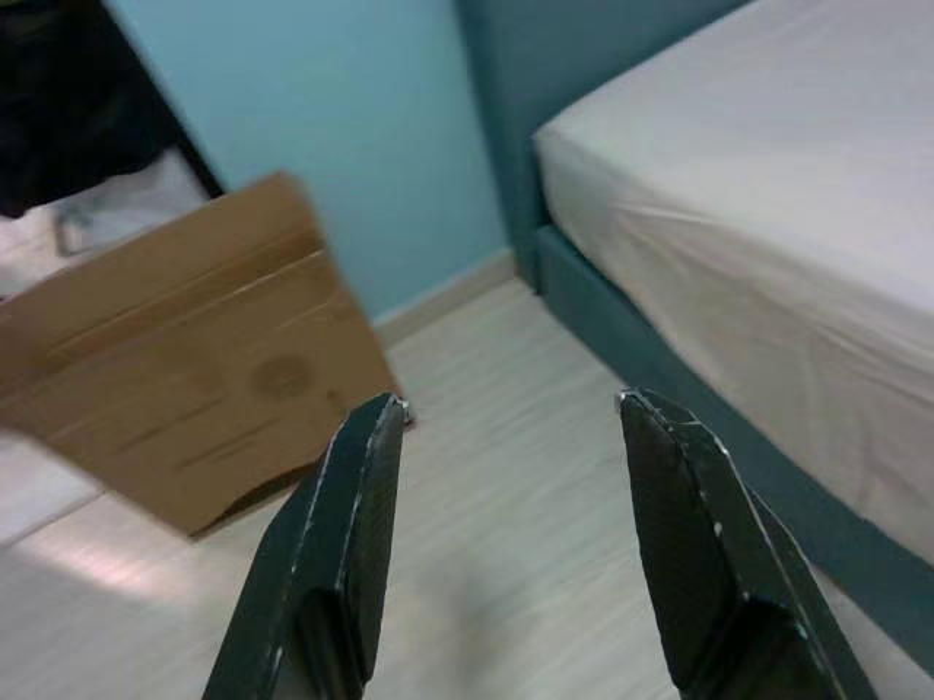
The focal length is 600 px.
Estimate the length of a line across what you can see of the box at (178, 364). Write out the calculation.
Actual span ≈ 46.8 cm
Endpoints: (119, 245), (249, 504)
Span in the image = sqrt((249 - 119)^2 + (504 - 245)^2) = 290 px
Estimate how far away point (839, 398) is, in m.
0.57
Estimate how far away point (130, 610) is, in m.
0.95
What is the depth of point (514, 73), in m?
0.86
